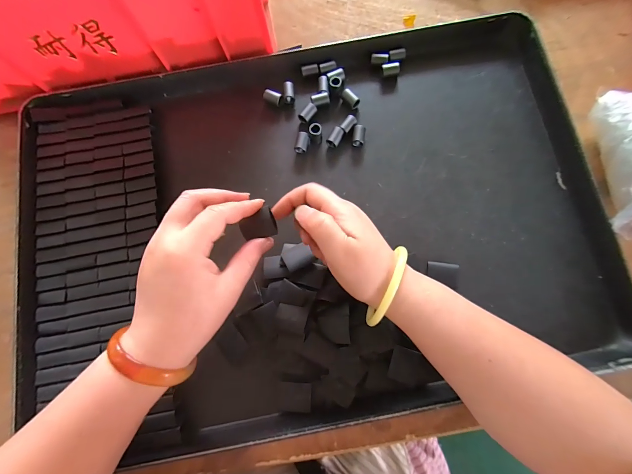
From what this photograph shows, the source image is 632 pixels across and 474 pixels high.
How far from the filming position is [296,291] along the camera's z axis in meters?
0.299

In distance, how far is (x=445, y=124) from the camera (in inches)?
13.22

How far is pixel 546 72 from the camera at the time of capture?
1.050 feet

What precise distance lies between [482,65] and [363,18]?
161 mm

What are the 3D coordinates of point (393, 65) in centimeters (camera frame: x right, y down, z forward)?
(9.1, -19.9, 34.2)

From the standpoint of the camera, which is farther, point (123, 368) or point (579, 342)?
point (579, 342)

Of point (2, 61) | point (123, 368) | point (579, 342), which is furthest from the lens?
point (2, 61)

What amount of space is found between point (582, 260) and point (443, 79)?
25.1 cm

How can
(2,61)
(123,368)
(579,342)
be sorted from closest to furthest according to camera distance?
1. (123,368)
2. (579,342)
3. (2,61)

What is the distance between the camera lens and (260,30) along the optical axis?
0.326 m

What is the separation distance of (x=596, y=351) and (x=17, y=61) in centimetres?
65.1

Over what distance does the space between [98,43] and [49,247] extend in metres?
0.217

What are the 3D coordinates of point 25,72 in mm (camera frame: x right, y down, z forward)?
(-314, -178, 337)

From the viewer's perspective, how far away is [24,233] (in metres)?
0.324

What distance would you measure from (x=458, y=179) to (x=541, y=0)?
272 millimetres

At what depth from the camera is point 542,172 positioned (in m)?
0.320

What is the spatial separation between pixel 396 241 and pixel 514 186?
0.146 metres

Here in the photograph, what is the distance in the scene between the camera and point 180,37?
12.84 inches

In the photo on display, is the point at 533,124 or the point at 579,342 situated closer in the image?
the point at 579,342

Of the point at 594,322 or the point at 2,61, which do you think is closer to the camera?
the point at 594,322

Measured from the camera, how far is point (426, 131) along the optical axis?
13.20 inches

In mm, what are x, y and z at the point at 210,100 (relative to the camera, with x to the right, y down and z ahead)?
(-127, -166, 367)

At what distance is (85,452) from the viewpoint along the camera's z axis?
0.677 feet
